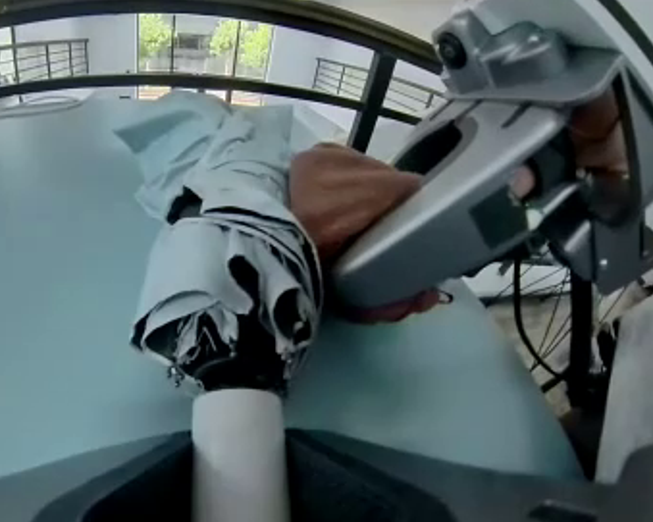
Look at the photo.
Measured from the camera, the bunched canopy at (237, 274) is 10 centimeters away.
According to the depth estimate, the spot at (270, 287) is 10 centimeters from the camera.
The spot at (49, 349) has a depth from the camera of 9 centimeters.
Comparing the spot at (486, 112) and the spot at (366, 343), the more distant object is the spot at (366, 343).
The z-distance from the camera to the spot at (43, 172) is 20 centimeters.
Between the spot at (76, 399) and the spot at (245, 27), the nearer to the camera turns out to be the spot at (76, 399).
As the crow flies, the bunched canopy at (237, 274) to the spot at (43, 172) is 28 centimeters.
